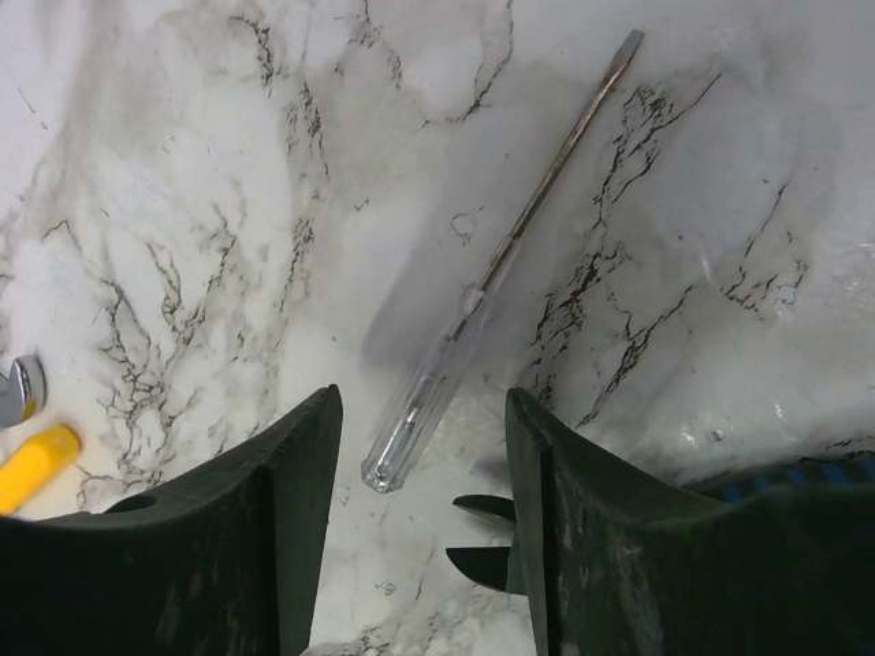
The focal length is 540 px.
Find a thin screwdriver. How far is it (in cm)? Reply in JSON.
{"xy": [408, 422], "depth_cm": 16.6}
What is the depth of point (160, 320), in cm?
18.5
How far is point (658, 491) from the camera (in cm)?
7.8
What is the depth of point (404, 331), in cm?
15.6
